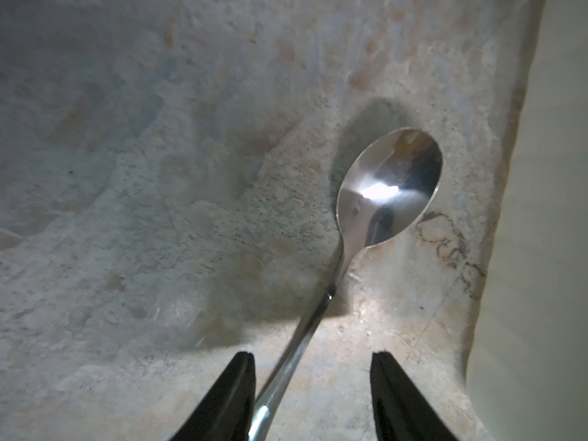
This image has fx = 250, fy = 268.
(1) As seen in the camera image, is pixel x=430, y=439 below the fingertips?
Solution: Yes.
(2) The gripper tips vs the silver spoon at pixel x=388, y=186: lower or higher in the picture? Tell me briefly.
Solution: In the picture, the gripper tips appear lower than the silver spoon at pixel x=388, y=186.
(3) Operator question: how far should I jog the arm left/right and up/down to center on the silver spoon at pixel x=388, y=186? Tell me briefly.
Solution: Jog 2.9 centimetres right and 5.7 centimetres up.
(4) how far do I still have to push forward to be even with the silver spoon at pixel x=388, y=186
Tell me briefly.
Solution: Approximately 2.8 centimetres.
